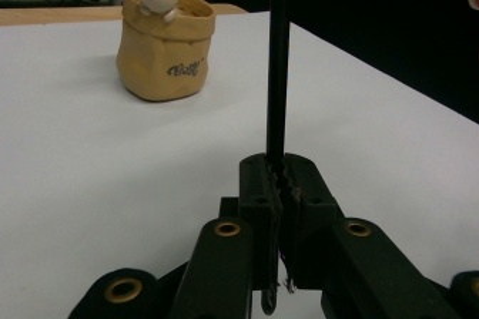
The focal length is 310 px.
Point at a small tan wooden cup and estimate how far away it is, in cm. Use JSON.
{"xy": [164, 47], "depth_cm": 24.7}
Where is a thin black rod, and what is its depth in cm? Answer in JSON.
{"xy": [280, 20], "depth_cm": 9.3}
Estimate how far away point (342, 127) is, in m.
0.333
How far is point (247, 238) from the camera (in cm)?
7.0
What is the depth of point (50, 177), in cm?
19.3
